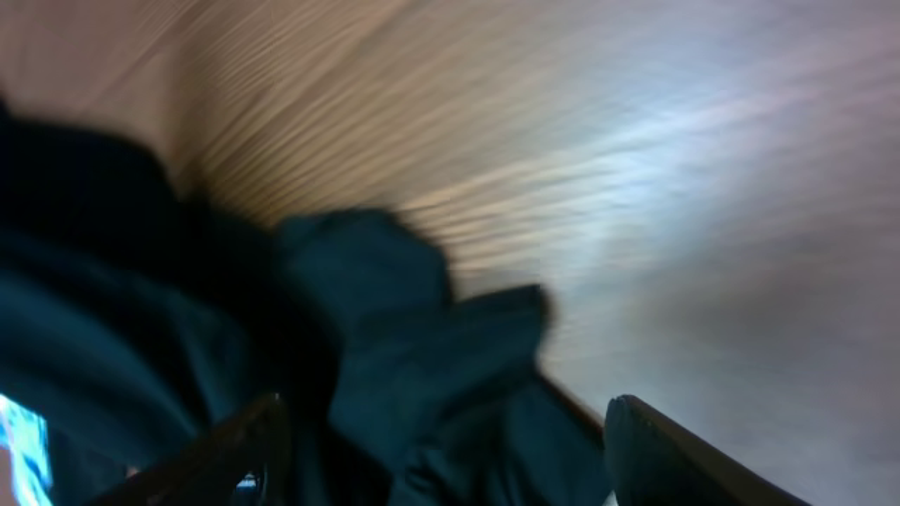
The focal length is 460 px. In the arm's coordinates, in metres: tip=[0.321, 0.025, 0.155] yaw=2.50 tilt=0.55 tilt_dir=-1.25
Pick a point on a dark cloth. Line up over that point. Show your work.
Dark cloth: pixel (283, 293)
Going straight down, the gripper lands at: (590, 282)
Gap right in the image ~ -0.213 m
Gap up in the image ~ -0.026 m
Image right, in the arm's axes = (cos(yaw), sin(yaw)) = (cos(2.50), sin(2.50)) = (-0.801, 0.598)
Image up, in the arm's axes = (-sin(yaw), cos(yaw)) = (-0.598, -0.801)
Move = gap right * image right + gap up * image up = -0.213 * (-0.801, 0.598) + (-0.026) * (-0.598, -0.801) = (0.186, -0.107) m
Goal = tip + move = (0.321, 0.025) + (0.186, -0.107) = (0.507, -0.082) m
Length of the move = sqrt(0.186**2 + (-0.107)**2) = 0.215 m
Lined up to begin with (within 0.02 m)? 0.215 >= 0.02, so no
